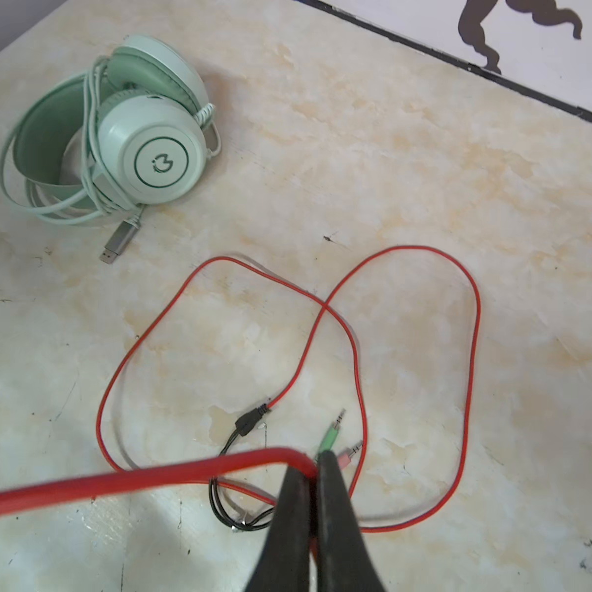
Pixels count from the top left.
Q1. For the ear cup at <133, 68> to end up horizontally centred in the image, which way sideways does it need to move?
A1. right

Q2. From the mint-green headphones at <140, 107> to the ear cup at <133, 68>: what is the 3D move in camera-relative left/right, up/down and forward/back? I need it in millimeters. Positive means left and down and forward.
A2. (19, -46, 24)

